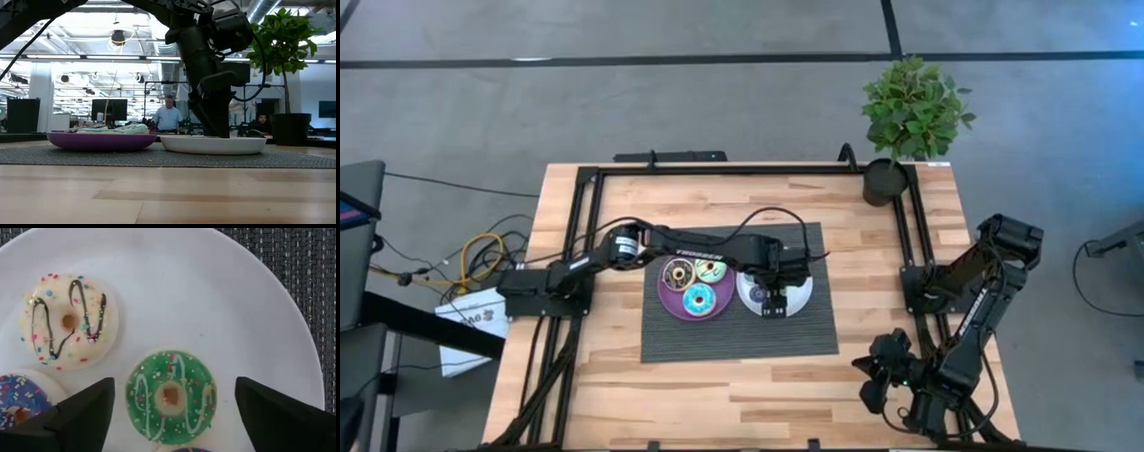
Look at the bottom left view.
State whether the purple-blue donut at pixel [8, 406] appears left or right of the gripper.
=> Left
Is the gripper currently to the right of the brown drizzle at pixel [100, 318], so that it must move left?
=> Yes
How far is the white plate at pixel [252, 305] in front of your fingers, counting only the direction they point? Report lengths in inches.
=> About 0.9 in
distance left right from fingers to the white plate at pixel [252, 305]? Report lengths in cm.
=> 4.0 cm right
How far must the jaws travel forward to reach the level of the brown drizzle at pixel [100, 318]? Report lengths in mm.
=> About 10 mm
